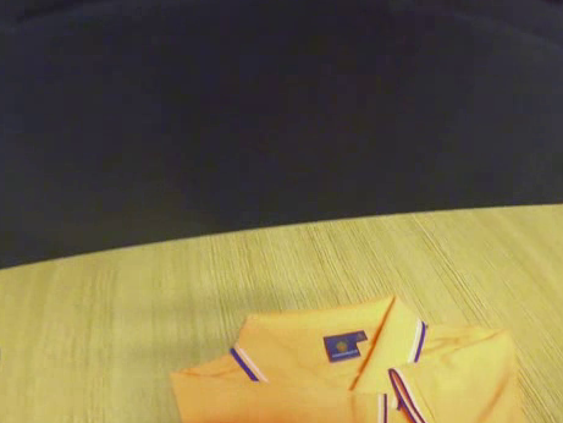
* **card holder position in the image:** no card holder visible
